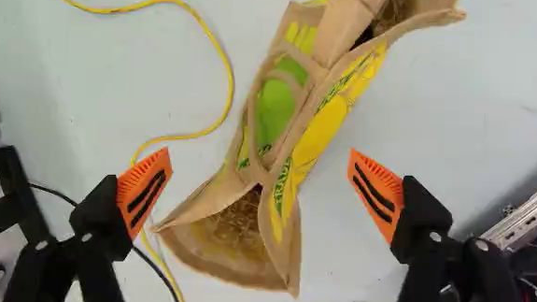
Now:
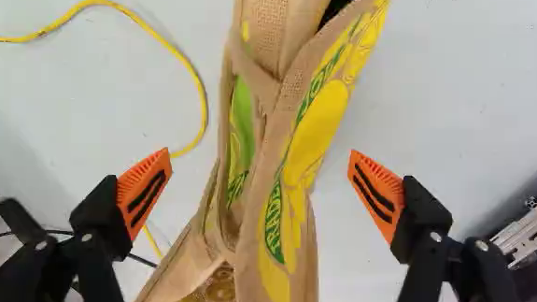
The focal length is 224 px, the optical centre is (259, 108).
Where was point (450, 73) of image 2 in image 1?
[419, 117]
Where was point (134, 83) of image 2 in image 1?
[177, 68]
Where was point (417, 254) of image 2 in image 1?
on the gripper
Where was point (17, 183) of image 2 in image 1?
[23, 132]
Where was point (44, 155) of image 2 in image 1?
[66, 111]
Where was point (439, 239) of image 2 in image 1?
on the gripper
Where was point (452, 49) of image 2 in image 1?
[422, 99]
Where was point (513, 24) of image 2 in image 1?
[466, 91]
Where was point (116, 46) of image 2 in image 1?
[174, 36]
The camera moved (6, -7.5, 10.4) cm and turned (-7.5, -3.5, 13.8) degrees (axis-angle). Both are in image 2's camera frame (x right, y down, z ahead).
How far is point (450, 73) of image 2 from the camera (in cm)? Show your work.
Match in image 1: (419, 117)
Lens distortion: small
Without the rotation = (419, 117) rotated by (7.5, 3.5, -13.8) degrees = (437, 45)
Parallax in y = 45 - 73 = -28 px
Pixels from centre = 45 - 108 = -63 px
Depth = (focal length * move down - pixels from centre * move ahead) / parallax = (224 * (-7.5) - (-63) * 10.4) / (-28) = (-1680 - (-655.2)) / (-28) = -1024.8 / (-28) = 36.6 cm
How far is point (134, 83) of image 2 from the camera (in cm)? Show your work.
Match in image 1: (177, 68)
Lens distortion: small
Without the rotation = (177, 68) rotated by (7.5, 3.5, -13.8) degrees = (180, 58)
Parallax in x = 180 - 134 = 46 px
Pixels from centre = 180 - 259 = -79 px
Depth = (focal length * move right - pixels from centre * move ahead) / parallax = (224 * 6 - (-79) * 10.4) / 46 = (1344 - (-821.6)) / 46 = 2165.6 / 46 = 47.1 cm
